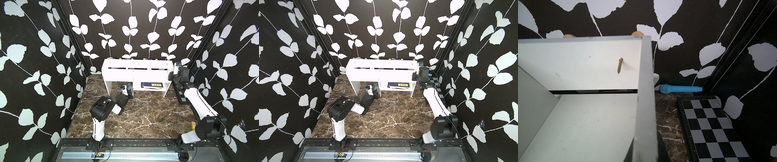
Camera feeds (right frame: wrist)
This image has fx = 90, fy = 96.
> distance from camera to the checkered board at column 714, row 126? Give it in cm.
34.3cm.
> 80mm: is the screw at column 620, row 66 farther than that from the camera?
Yes.
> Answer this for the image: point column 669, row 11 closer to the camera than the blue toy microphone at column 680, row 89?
Yes.
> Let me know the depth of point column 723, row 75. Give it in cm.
40.8cm.
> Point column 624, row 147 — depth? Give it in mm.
136mm.
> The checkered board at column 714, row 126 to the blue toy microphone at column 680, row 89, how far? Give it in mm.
201mm.
